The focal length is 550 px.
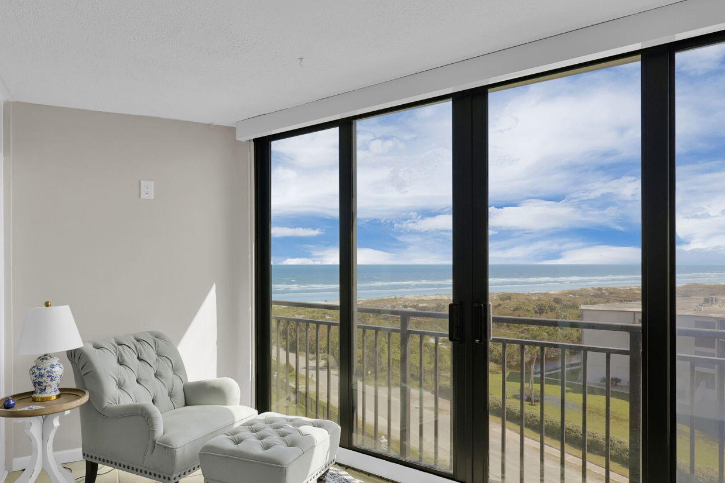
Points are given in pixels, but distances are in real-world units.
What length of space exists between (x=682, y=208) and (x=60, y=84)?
11.4 feet

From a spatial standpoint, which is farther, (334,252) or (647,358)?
(334,252)

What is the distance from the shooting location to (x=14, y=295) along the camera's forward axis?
362 cm

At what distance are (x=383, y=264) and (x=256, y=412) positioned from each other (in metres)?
1.30

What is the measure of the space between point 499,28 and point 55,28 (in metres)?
2.09

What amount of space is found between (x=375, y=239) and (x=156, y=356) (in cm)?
167

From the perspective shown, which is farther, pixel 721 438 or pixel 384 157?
pixel 384 157

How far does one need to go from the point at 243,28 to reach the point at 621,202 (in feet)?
6.59

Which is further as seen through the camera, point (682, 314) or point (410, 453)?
point (410, 453)

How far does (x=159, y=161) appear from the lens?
4.16m

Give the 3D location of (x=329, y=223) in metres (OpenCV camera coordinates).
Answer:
(-0.24, -0.13, 3.95)

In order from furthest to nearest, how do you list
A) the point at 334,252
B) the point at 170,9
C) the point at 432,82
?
1. the point at 334,252
2. the point at 432,82
3. the point at 170,9

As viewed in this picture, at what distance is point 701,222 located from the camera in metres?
2.49

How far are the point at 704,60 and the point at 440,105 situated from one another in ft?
4.53

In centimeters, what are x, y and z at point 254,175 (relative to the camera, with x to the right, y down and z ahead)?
(-88, -54, 445)

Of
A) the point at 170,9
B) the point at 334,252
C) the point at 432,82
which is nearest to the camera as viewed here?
the point at 170,9

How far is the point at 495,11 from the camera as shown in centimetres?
247

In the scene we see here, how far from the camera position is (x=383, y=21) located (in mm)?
2545

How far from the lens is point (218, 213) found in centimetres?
440

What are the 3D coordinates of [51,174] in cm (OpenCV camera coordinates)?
(-215, -46, 375)

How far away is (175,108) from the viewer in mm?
3914

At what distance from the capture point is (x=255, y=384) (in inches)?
172

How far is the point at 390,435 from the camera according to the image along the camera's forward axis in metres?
3.69
